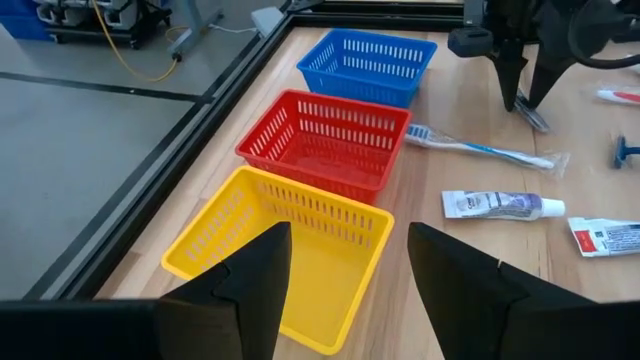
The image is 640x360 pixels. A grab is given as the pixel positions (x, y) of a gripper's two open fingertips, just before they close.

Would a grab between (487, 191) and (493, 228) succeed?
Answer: Yes

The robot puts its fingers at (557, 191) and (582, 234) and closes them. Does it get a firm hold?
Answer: No

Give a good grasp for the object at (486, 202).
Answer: [[493, 182], [514, 238]]

